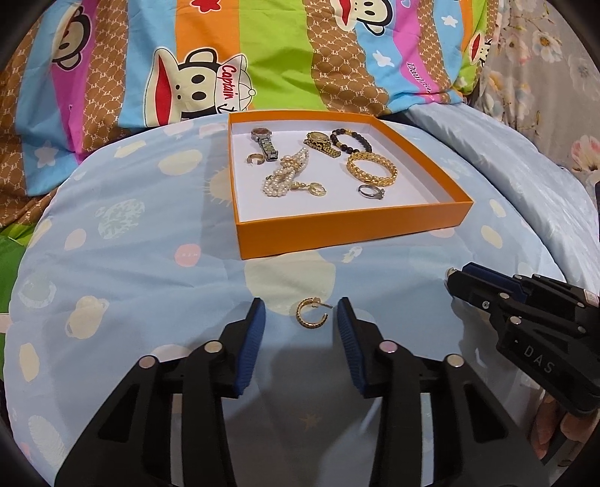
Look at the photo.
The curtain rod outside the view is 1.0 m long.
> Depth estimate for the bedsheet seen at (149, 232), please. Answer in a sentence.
The camera is 15.0 centimetres from the bedsheet seen at (149, 232).
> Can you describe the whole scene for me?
A shallow open box holding several pieces of jewelry sits on a light blue patterned cloth, with a single gold-colored hoop lying in front of it. Two black gripper jaws with blue inner pads reach in from the bottom, on either side of the hoop. Colorful striped cartoon fabric and a floral fabric are behind, and another black gripper marked "DAS" is at the right with a person's fingers near it.
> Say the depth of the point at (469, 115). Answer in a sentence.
That's 52.7 centimetres.
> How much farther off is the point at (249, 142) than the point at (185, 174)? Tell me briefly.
5.0 centimetres farther.
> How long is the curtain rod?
1.0 m
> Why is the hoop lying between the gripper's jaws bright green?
It isn't green; that hoop is gold-colored.
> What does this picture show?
A gripper's open jaws are positioned around a small gold-colored hoop on a blue patterned cloth, in front of a box of jewelry.
